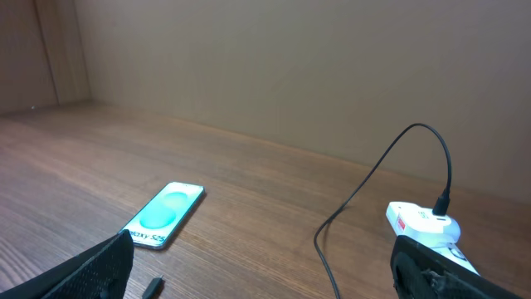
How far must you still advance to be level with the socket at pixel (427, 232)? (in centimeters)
approximately 18 centimeters

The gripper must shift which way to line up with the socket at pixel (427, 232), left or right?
right

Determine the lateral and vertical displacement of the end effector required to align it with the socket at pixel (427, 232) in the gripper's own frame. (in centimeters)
right: 20 centimeters, then down: 16 centimeters

